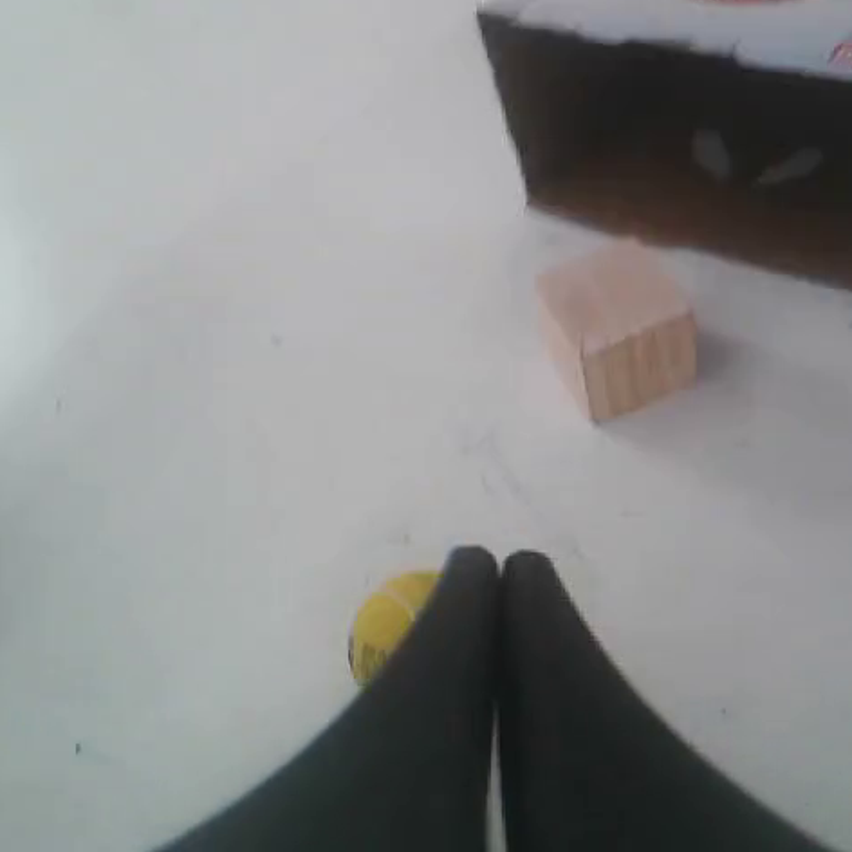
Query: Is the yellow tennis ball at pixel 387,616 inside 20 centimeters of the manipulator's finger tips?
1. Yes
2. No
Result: 2
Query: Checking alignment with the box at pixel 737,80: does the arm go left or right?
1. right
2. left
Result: 1
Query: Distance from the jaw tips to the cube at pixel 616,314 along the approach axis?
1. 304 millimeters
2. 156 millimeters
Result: 1
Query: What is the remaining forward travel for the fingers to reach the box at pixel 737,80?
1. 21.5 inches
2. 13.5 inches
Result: 2
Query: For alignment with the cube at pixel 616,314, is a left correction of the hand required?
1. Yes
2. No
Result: 2
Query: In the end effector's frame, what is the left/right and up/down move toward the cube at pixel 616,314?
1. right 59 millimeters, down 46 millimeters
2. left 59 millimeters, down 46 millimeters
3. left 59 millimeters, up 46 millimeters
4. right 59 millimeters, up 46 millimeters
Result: 1
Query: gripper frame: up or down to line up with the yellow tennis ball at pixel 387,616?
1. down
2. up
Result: 1
